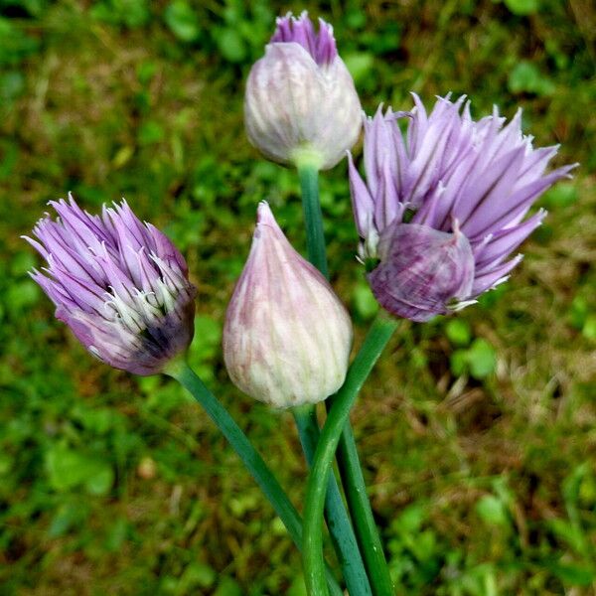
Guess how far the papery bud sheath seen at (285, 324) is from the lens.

127 mm.

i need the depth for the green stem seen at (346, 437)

134 mm.

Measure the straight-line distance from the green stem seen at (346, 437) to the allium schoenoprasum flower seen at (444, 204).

31 mm.

